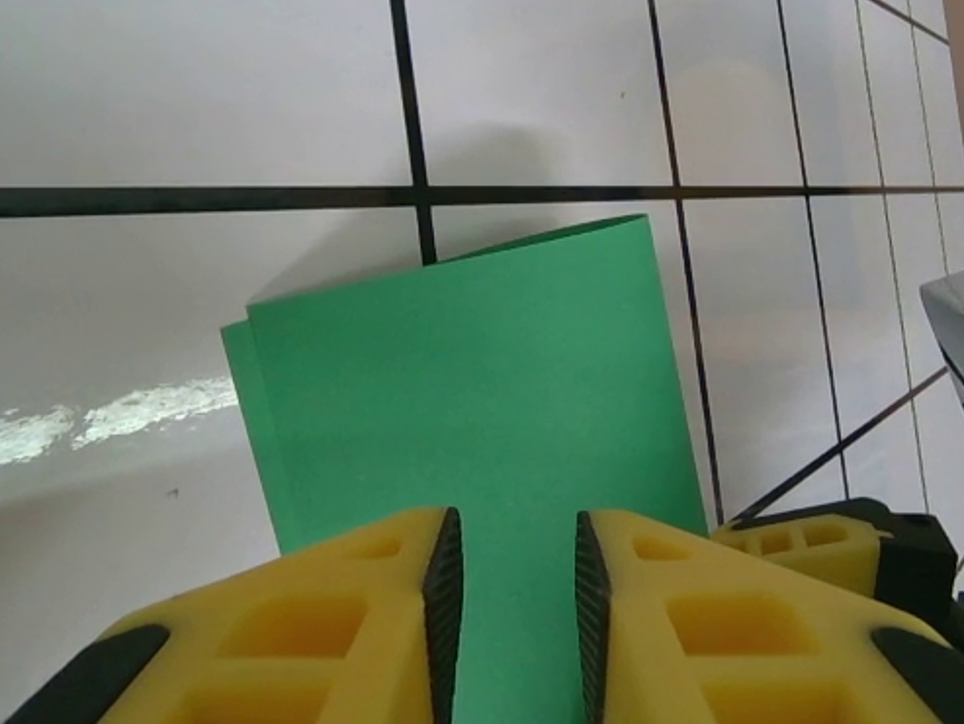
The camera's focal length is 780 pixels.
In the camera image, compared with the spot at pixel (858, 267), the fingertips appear lower.
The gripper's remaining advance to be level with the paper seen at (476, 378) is 4 cm.
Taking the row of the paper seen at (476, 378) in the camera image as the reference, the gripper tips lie below it.
